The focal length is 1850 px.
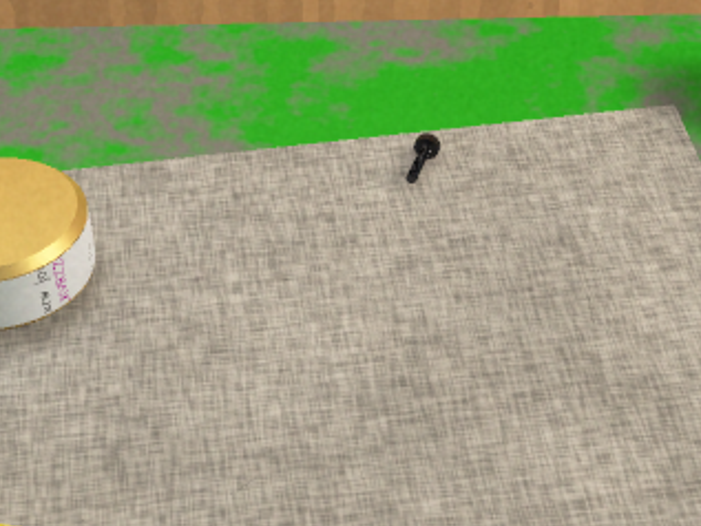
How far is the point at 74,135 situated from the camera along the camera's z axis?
2.934ft

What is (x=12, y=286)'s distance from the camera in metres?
0.768

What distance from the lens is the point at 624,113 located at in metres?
0.891

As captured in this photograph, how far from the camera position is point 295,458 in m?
0.723

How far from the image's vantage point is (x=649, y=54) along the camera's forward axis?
0.930m
